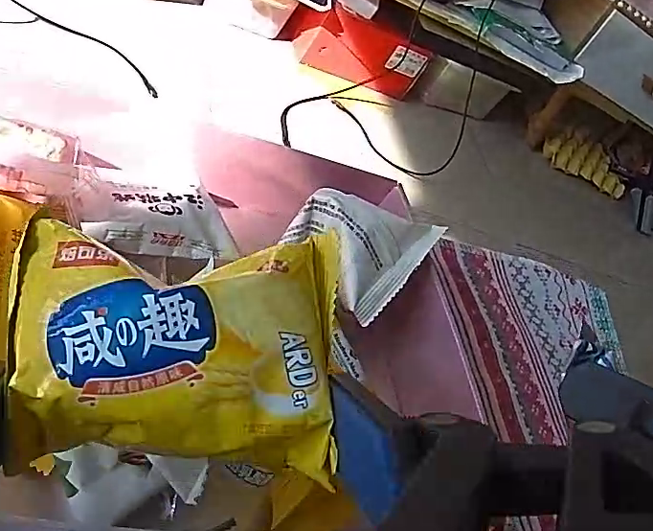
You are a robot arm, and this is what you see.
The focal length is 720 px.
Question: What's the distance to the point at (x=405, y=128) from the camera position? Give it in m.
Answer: ~1.258 meters.

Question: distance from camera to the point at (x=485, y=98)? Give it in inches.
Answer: ~54.7 inches.

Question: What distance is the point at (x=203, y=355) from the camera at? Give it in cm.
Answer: ~13.6 centimeters.

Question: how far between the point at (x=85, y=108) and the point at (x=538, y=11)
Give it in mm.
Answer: ~1155 millimeters.

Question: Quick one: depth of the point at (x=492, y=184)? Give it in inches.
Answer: ~52.1 inches.

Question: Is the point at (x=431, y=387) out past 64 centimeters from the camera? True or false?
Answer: False.

